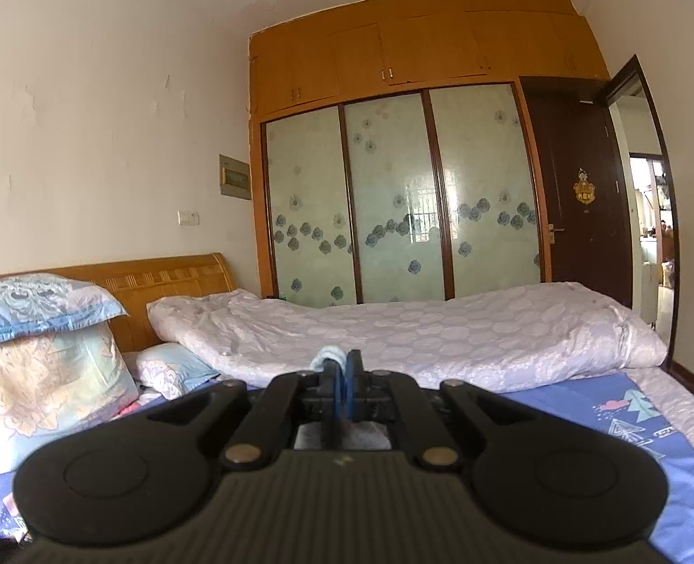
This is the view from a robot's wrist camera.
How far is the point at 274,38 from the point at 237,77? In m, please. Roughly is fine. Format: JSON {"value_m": 0.5}
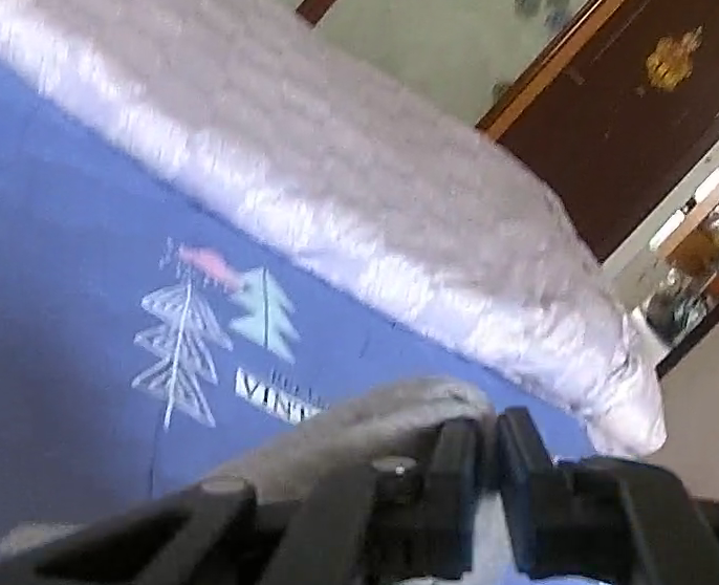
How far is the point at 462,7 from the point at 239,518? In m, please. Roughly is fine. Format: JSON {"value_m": 2.2}
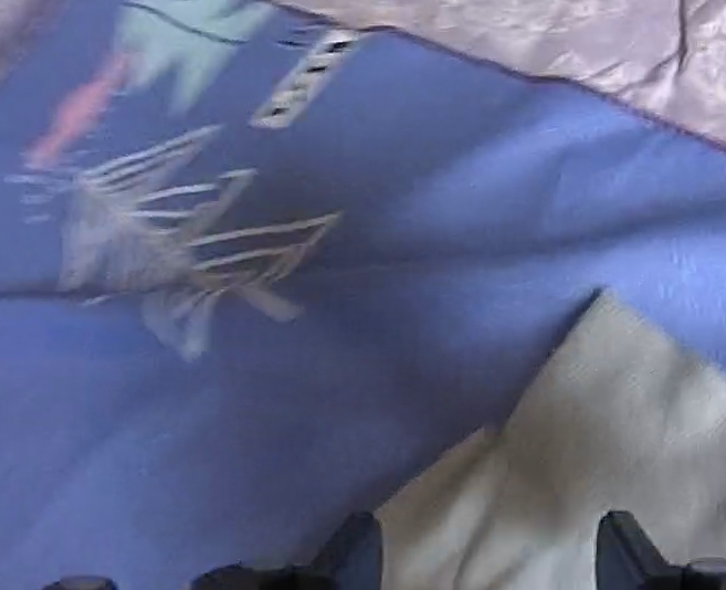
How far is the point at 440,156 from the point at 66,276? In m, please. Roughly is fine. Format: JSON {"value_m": 0.2}
